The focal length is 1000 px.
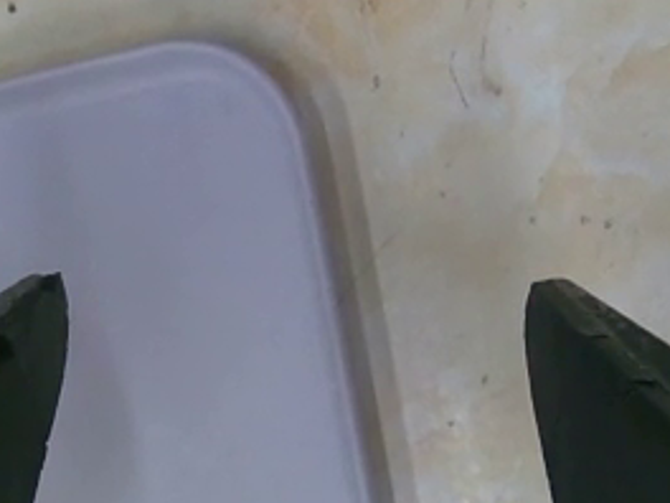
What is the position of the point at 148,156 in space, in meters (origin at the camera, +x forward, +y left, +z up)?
(0.272, 0.051, 0.026)

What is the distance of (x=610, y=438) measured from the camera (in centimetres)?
11.3

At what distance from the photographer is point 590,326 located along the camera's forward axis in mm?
124

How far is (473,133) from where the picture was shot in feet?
0.830

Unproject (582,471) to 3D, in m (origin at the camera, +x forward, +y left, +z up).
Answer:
(0.124, -0.030, -0.027)

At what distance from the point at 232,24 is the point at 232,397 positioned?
0.101 meters

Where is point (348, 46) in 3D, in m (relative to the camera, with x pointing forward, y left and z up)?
(0.259, -0.004, 0.054)

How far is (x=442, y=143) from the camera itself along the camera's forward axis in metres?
0.255

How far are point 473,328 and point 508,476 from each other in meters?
0.038

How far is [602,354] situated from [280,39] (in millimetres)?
169

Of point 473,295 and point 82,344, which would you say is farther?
point 82,344

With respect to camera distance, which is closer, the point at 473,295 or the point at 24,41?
the point at 473,295

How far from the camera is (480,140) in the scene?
25.2 cm

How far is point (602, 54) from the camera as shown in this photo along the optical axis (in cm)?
24.4

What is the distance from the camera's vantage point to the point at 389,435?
265 millimetres

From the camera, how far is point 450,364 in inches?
10.22

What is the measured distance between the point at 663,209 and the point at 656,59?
0.120 ft

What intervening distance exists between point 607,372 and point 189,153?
176mm

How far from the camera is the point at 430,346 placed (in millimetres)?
261

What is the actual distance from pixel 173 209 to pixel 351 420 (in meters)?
0.074
